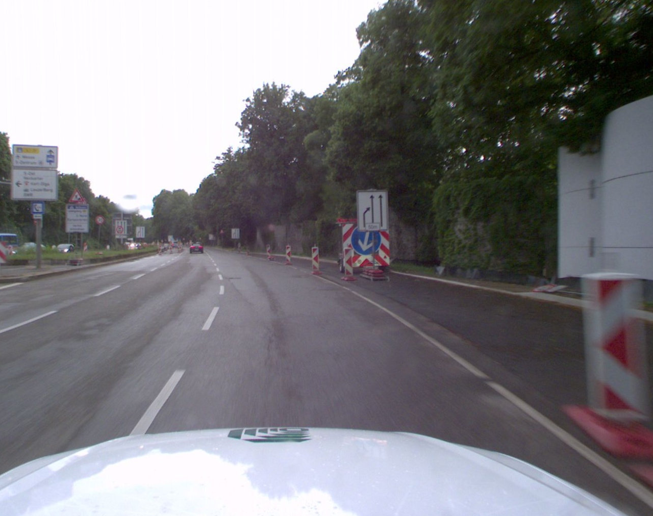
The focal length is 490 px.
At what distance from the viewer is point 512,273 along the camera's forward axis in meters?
20.6

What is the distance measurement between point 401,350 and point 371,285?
9666 millimetres

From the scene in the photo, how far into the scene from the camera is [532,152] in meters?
24.8

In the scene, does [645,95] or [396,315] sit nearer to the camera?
[396,315]

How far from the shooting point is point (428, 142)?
28118 millimetres

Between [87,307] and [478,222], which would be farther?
[478,222]

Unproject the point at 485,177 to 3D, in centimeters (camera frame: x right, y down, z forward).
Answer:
(768, -400, 2572)

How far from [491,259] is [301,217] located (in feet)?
132

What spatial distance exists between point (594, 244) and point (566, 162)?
2609 millimetres

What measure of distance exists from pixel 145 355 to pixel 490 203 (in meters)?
17.8

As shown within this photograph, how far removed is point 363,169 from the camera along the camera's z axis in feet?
94.0

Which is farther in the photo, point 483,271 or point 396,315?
point 483,271

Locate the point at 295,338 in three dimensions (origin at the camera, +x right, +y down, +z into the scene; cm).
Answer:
(-53, 123, 776)

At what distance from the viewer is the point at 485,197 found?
21468mm

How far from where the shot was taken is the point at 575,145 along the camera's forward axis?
514 inches

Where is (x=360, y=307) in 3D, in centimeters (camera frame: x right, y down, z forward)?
(68, 107, 1123)

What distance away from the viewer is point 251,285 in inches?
689

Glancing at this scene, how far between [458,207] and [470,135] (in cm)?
504

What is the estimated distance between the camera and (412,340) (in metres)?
7.66

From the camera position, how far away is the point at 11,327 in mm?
8021

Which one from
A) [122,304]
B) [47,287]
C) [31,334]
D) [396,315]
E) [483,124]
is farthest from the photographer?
[483,124]

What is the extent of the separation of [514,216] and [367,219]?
231 inches

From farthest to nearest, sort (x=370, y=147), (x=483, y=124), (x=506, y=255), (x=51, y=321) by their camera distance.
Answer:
(x=370, y=147) > (x=506, y=255) > (x=483, y=124) > (x=51, y=321)
